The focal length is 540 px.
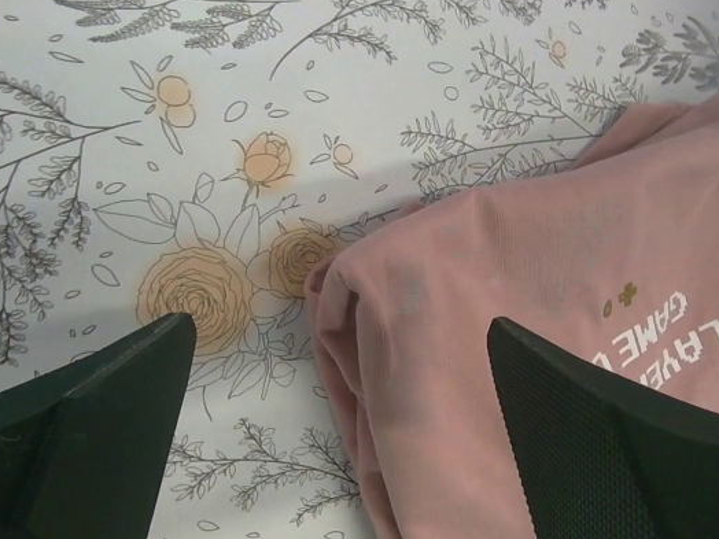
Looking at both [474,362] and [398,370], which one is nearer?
[398,370]

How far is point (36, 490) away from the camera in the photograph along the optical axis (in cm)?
7.4

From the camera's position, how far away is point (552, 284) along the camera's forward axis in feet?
0.689

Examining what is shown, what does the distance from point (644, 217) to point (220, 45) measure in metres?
0.177

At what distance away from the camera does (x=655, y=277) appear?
0.235 metres

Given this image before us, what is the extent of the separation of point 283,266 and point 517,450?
4.15 inches

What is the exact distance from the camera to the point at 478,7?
0.223 metres

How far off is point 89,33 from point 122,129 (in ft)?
0.101

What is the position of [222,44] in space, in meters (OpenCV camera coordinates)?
(-0.047, -0.077, 0.182)

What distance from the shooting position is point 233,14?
7.19 inches

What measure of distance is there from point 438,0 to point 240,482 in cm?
20.2

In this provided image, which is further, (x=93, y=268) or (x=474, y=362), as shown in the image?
(x=474, y=362)

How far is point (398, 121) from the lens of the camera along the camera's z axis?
212 mm

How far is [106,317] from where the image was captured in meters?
0.173

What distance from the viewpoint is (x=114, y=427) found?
10.0 centimetres

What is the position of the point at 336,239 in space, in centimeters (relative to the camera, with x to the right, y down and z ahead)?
(-0.9, -1.2, 20.5)

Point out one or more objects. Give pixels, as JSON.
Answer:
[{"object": "pink shirt", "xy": [559, 342]}]

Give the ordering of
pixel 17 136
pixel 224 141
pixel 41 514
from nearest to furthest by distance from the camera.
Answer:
pixel 41 514
pixel 17 136
pixel 224 141
